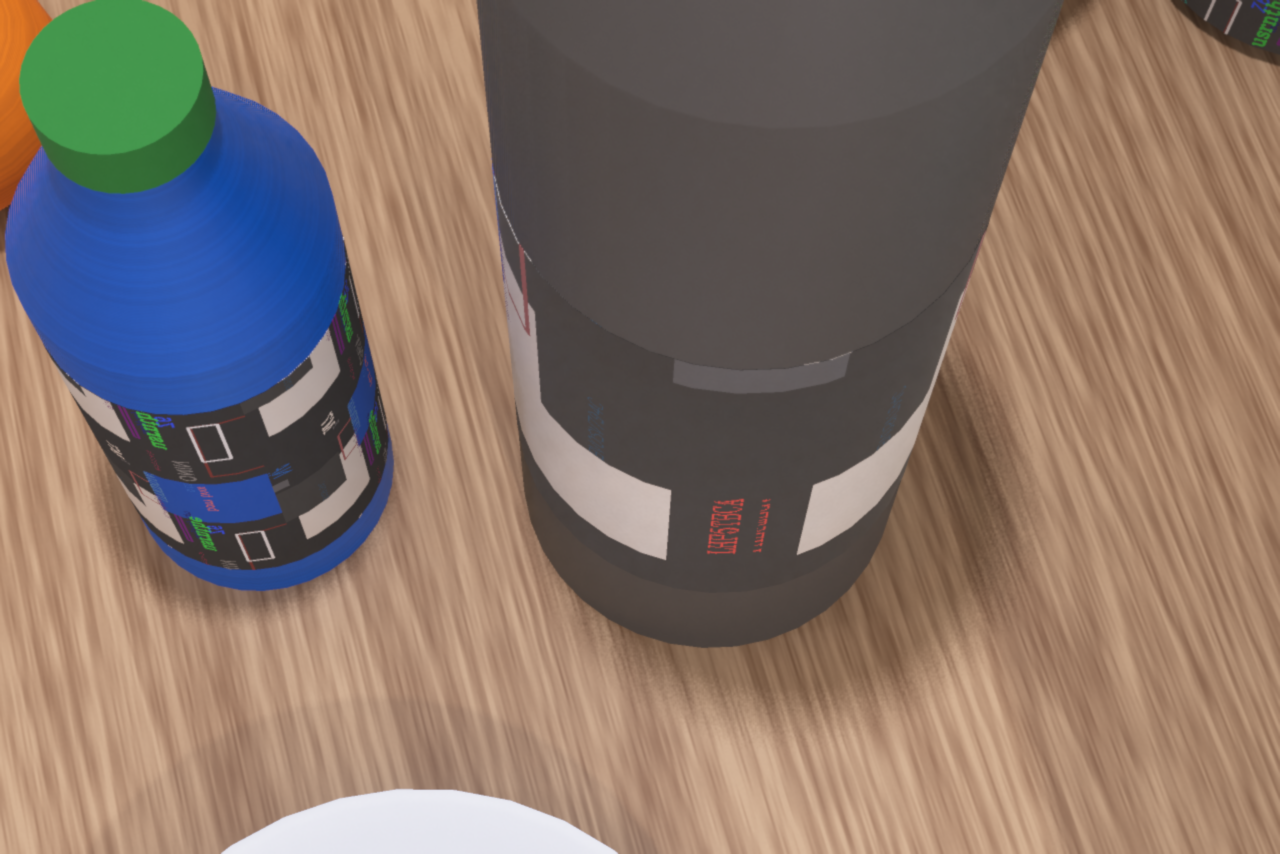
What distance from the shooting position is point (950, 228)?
338mm

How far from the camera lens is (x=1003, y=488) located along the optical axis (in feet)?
1.702

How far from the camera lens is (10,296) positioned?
1.754 feet

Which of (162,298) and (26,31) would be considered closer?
(162,298)

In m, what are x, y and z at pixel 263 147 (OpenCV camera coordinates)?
(-0.067, -0.050, 0.391)

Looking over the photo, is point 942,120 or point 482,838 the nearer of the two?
point 942,120

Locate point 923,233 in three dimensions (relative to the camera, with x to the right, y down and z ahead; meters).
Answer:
(0.043, -0.029, 0.331)

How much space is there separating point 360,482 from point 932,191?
7.95 inches

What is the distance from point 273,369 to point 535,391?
5.0 centimetres

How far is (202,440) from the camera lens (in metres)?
0.422

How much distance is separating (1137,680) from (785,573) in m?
0.097

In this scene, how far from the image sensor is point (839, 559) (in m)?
0.472

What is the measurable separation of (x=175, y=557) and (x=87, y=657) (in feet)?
0.099

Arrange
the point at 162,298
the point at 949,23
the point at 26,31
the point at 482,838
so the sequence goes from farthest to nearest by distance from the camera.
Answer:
the point at 26,31 → the point at 482,838 → the point at 162,298 → the point at 949,23

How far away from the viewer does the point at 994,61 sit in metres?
0.292

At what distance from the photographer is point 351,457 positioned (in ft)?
1.542

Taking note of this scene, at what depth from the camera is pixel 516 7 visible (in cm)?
29.6

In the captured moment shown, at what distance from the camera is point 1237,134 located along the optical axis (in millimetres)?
557

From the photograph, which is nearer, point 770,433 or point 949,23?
point 949,23

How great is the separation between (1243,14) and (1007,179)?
0.073 metres

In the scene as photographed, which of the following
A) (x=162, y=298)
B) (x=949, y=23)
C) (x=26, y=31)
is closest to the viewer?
(x=949, y=23)

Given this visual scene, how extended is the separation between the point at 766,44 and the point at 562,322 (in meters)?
0.103

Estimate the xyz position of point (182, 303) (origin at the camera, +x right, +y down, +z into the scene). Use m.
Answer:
(-0.081, -0.022, 0.385)
